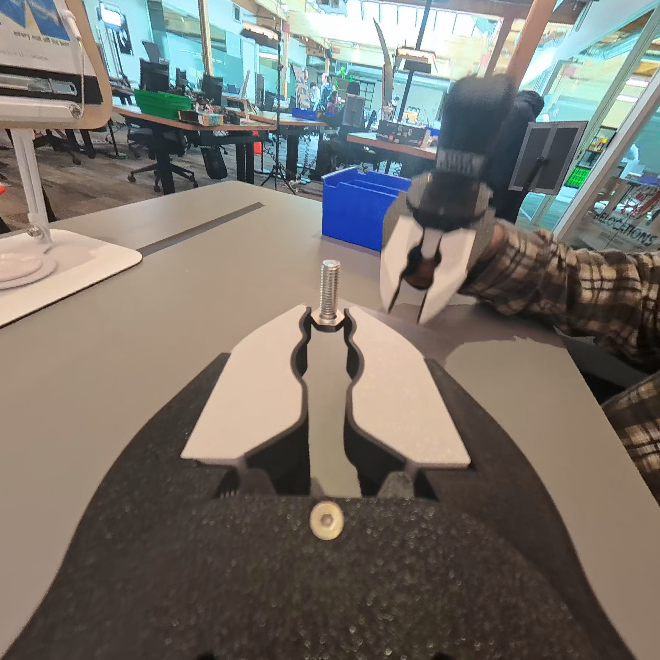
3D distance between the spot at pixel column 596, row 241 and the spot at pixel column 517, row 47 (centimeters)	223.3
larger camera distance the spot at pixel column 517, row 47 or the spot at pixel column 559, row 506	spot at pixel column 517, row 47
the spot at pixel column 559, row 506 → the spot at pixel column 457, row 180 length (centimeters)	28.1
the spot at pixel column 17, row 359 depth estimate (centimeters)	22.7
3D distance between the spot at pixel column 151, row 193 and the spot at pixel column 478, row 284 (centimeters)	343.2
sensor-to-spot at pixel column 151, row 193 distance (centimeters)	279.7
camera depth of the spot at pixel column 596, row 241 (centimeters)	303.6
